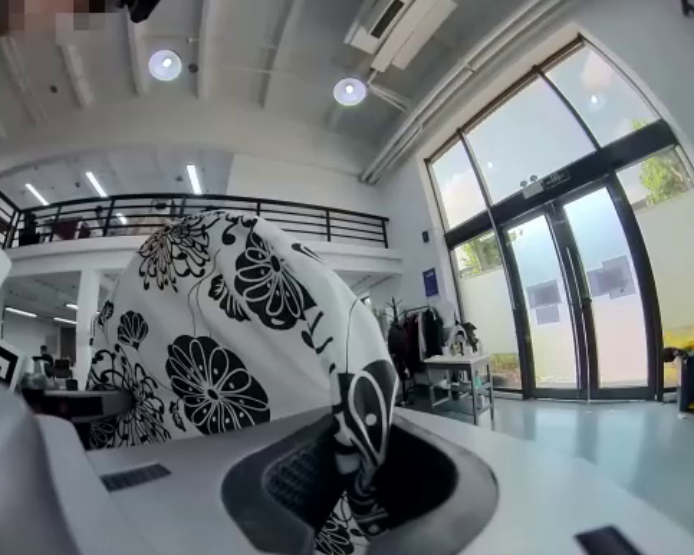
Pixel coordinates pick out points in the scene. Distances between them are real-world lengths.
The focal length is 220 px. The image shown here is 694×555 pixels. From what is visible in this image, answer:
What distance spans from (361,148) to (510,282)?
4407 mm

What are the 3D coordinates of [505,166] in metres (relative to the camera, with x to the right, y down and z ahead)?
(2.246, -1.692, 2.543)

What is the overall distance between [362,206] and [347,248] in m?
1.37

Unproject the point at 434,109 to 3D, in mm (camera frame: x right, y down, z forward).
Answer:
(1398, -2875, 3049)

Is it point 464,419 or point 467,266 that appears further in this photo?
point 467,266

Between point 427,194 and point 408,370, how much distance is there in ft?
9.94

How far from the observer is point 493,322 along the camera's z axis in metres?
2.64

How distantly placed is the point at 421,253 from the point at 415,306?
96.0cm

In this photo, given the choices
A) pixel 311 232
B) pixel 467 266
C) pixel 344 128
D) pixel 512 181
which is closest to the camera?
pixel 512 181

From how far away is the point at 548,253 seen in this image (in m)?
2.04

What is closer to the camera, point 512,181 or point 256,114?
point 512,181

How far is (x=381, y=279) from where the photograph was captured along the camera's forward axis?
4.79 m

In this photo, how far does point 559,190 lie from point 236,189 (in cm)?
479.2

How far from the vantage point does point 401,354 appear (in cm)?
306.7

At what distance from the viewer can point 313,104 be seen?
3.97 m

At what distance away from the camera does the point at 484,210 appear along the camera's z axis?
9.236 ft

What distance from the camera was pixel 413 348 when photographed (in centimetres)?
311.8

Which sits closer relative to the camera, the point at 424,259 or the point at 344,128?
the point at 424,259

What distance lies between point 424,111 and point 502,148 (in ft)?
4.91

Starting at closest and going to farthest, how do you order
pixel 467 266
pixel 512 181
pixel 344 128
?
pixel 512 181
pixel 467 266
pixel 344 128

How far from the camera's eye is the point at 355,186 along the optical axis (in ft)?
15.41

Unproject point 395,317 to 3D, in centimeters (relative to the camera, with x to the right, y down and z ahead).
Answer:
(76.5, 62.0, 330.5)

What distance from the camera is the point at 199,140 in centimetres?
348.4
